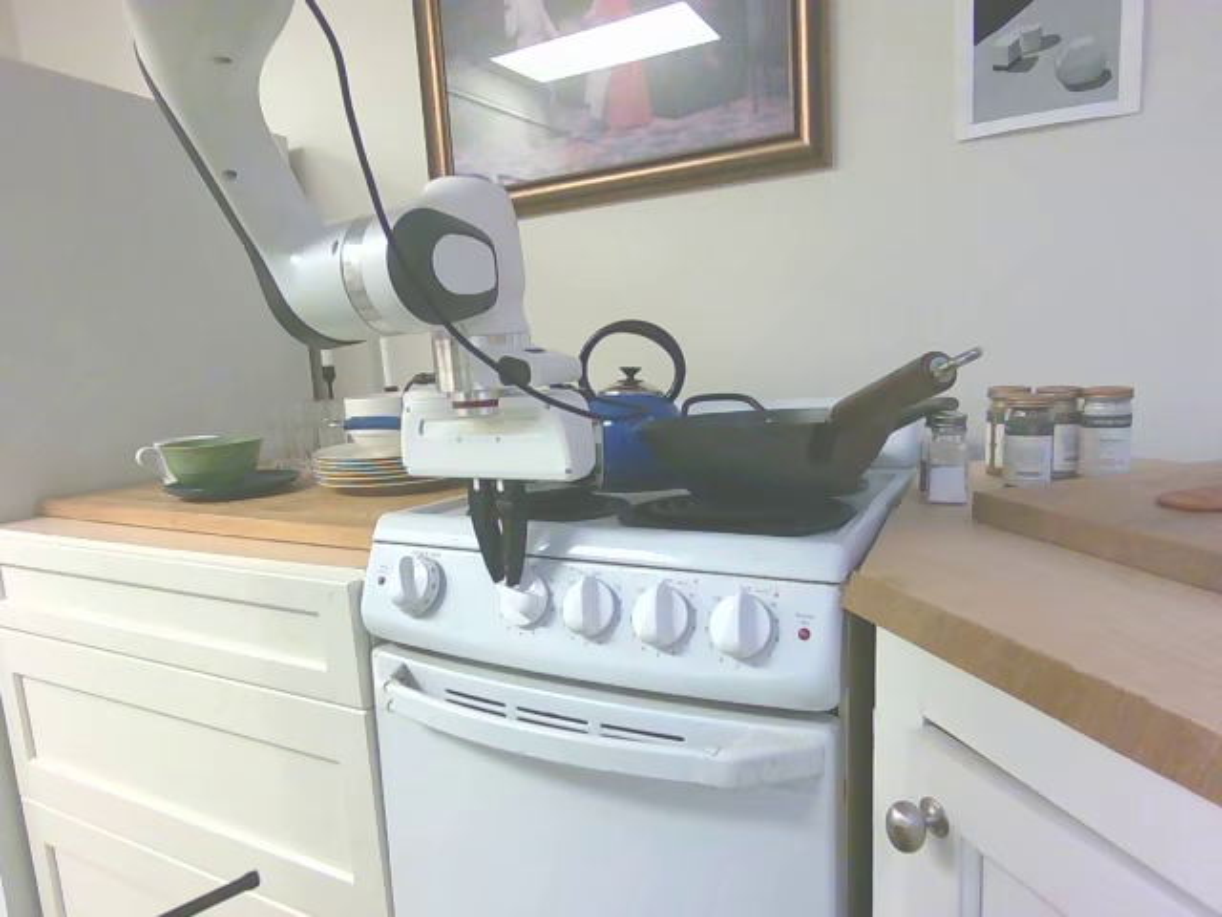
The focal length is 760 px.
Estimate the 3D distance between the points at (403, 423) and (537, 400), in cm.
16.6
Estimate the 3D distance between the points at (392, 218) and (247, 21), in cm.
14.0
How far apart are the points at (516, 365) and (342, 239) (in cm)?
15.8
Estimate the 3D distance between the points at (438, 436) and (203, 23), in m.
0.35
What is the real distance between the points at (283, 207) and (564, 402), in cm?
26.0
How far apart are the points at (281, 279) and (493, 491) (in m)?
0.24
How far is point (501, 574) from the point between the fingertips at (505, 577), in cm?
1.4
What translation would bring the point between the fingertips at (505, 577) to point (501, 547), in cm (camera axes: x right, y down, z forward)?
-0.1, -3.0, -1.8
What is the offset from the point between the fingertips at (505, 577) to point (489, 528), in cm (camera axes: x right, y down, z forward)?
-1.2, -4.7, -1.4
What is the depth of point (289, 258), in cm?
57.7
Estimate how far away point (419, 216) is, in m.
0.54
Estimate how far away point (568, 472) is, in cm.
62.0
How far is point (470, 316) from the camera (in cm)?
58.9
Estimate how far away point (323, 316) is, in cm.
58.0
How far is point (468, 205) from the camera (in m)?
0.60
